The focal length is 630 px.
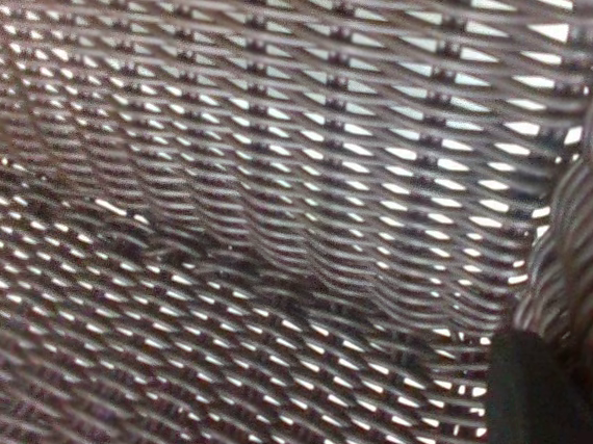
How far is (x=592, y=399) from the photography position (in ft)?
0.40

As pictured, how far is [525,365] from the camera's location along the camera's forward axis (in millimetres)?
107

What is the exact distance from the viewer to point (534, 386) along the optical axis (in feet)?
0.33

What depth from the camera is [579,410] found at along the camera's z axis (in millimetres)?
95

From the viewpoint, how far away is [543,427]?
0.295ft

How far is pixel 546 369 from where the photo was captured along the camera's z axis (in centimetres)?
10.6

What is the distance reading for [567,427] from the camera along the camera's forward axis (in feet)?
0.29

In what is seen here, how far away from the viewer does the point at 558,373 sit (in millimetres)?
104

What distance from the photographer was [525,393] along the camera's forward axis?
0.10 meters
